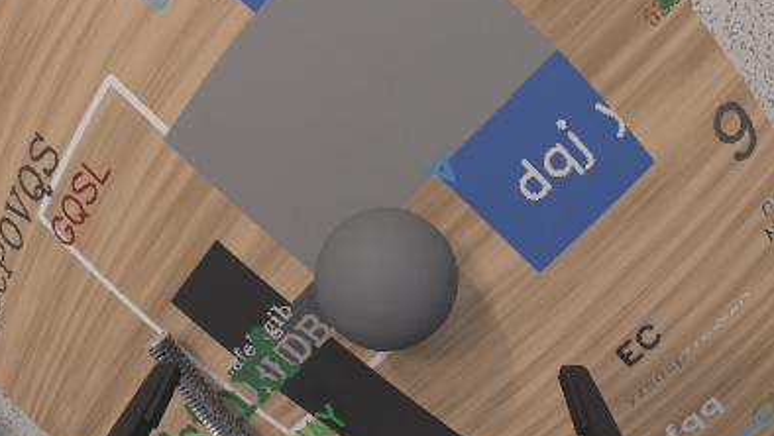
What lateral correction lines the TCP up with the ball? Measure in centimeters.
0.5 cm right.
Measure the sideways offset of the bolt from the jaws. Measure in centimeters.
6.0 cm left.
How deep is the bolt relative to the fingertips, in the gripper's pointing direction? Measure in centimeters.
3.3 cm.
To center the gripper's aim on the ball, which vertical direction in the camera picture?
Up.
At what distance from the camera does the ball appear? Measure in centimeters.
11.7 cm.
